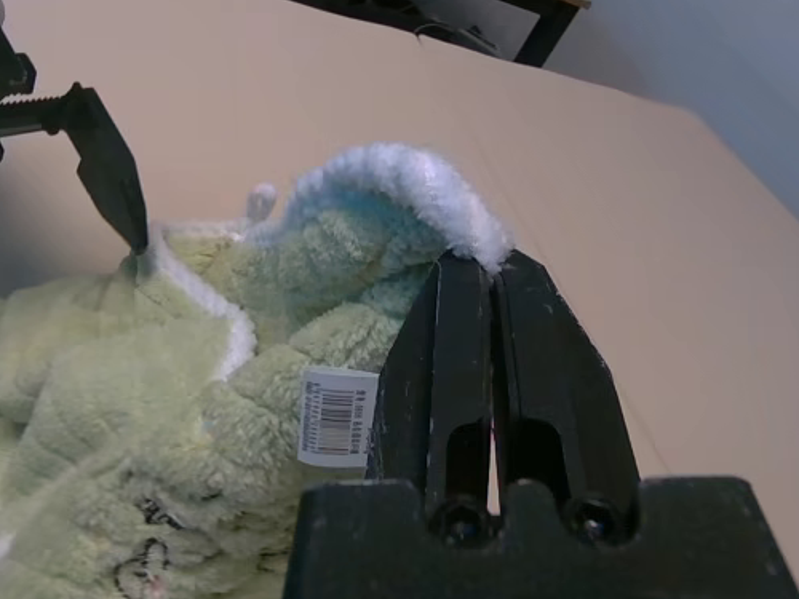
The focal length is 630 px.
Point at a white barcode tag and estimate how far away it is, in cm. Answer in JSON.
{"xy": [337, 396], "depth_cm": 13.7}
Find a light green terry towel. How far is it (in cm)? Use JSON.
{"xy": [107, 420], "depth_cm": 18.6}
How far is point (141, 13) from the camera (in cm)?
54.5
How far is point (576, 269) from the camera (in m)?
0.57
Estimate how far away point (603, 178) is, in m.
0.74
